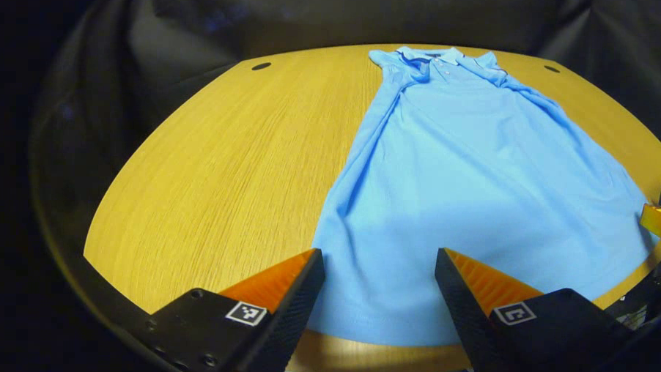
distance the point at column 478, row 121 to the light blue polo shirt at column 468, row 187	12.1 centimeters.
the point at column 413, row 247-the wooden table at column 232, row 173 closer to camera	The point at column 413, row 247.
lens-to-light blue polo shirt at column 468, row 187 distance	17.4 centimeters.
